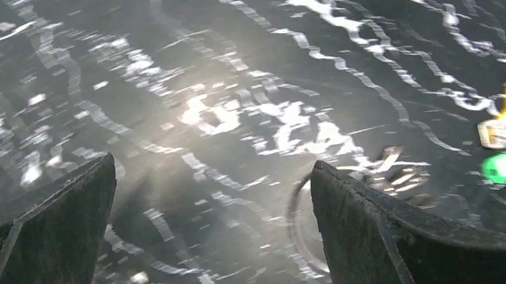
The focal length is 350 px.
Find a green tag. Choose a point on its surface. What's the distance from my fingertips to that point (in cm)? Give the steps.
Where the fingertips would meet: pixel (208, 166), depth: about 14.9 cm
Green tag: pixel (494, 166), depth: about 29.3 cm
Ahead = object depth - fingertip depth = 29.3 - 14.9 = 14.4 cm
Right of the fingertips: about 24.0 cm
Down from the fingertips: about 1.9 cm
Distance = sqrt(ahead^2 + right^2 + down^2) = sqrt(14.4^2 + 24.0^2 + 1.9^2) = 28.1 cm
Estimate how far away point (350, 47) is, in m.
0.299
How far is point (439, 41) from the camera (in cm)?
30.9
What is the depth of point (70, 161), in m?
0.261
